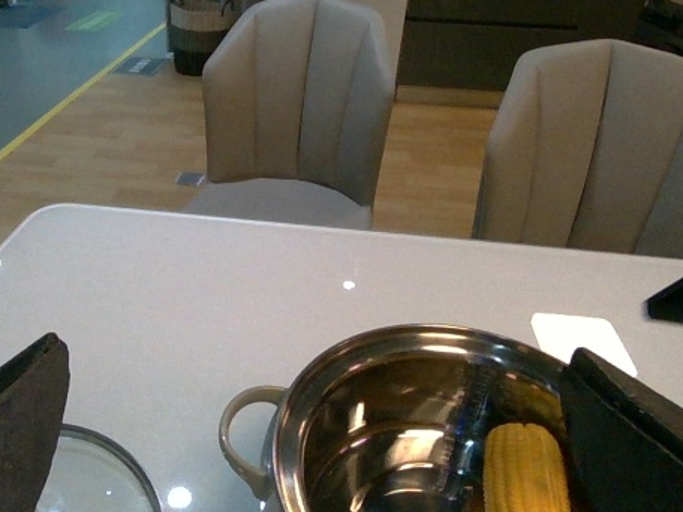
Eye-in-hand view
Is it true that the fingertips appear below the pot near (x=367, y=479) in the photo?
No.
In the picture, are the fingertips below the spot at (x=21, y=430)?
No.
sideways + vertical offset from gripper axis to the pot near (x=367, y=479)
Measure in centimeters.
Go 6.9 centimeters right and 29.2 centimeters down.
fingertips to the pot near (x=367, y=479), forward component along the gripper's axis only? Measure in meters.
0.202 meters along the approach axis.
